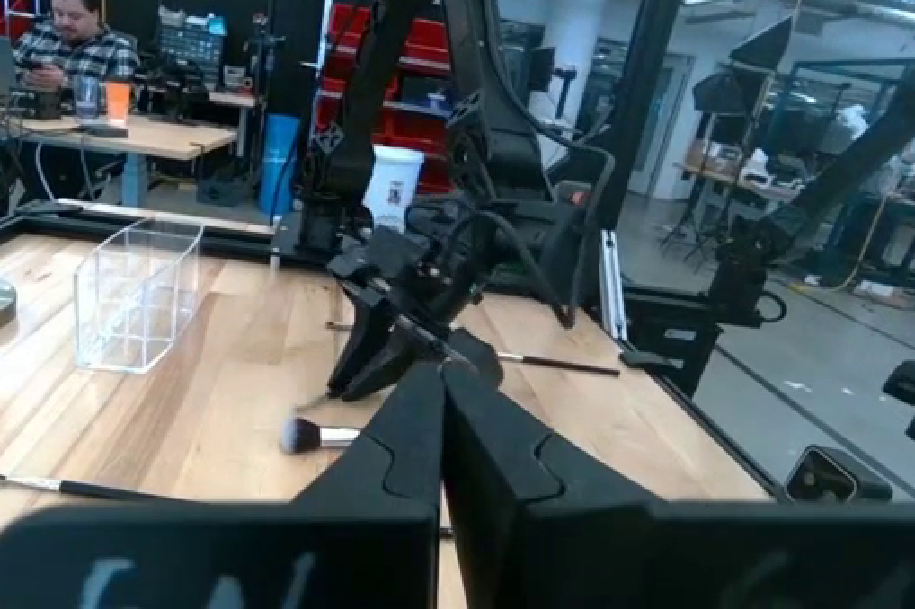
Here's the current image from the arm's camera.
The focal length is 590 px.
[INFO] required lateral move for the makeup brush at (308, 437): Left
[INFO] the makeup brush at (308, 437) forward separation from fingertips along the tool axis: 245 millimetres
[INFO] the makeup brush at (308, 437) above/below tool axis (wrist cam): Down by 176 millimetres
